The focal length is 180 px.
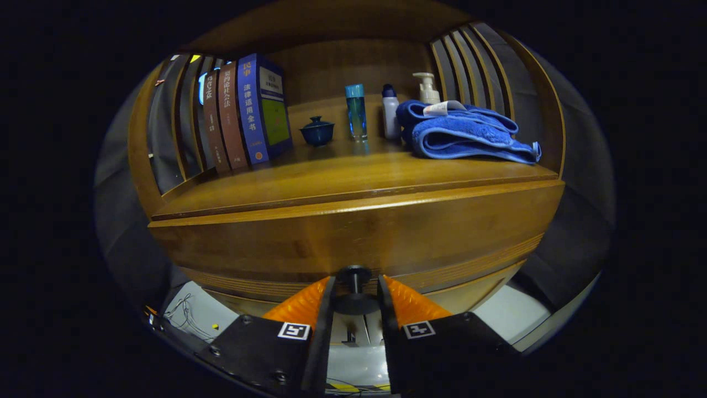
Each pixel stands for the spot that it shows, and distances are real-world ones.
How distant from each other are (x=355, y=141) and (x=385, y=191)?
0.261 m

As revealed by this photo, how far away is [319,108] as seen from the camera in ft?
1.220

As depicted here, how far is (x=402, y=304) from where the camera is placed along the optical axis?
86mm

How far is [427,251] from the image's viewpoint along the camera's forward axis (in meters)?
0.124

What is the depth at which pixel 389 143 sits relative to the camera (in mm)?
277

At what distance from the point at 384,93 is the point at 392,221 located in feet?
1.042

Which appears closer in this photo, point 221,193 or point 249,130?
point 221,193

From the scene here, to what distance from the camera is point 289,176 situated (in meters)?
0.164

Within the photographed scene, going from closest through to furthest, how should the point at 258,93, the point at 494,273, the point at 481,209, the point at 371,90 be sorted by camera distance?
the point at 481,209 < the point at 494,273 < the point at 258,93 < the point at 371,90

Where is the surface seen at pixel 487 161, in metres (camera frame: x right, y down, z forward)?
(0.143, -0.057, 0.155)

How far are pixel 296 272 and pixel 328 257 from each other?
3.3 cm

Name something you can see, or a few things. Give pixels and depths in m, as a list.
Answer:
- dark blue lidded cup (317, 131): 0.306 m
- folded blue towel (469, 132): 0.144 m
- pump bottle (427, 88): 0.275 m
- small white bottle (390, 110): 0.294 m
- countertop (331, 182): 0.132 m
- teal bottle (356, 110): 0.302 m

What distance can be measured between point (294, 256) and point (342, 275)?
39 mm

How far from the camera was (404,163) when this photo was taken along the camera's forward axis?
6.25 inches

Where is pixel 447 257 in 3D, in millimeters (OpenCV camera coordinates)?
(73, 48, 128)

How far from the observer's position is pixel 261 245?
0.113 metres

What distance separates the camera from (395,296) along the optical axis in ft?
0.318

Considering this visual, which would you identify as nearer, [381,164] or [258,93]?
[381,164]
